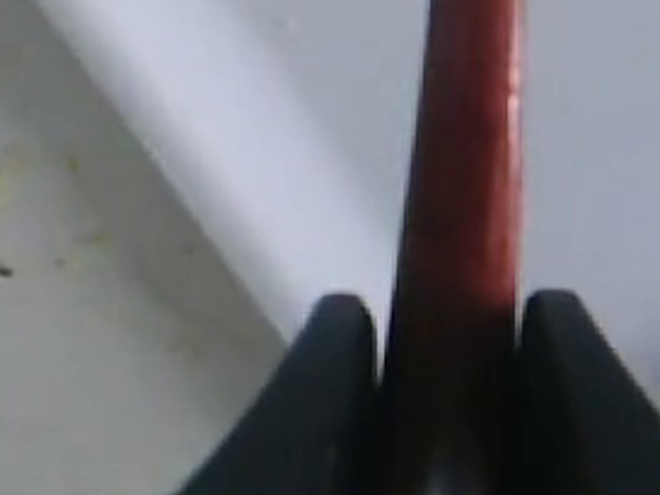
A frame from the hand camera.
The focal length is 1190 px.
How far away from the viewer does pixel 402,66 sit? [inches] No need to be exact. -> Approx. 6 inches
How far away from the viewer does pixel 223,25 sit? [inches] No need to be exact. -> Approx. 6 inches
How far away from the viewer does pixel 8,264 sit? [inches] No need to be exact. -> Approx. 7 inches
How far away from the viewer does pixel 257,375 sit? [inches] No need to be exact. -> Approx. 7 inches
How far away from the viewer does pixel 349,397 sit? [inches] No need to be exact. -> Approx. 4 inches
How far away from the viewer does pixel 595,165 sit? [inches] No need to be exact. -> Approx. 6 inches
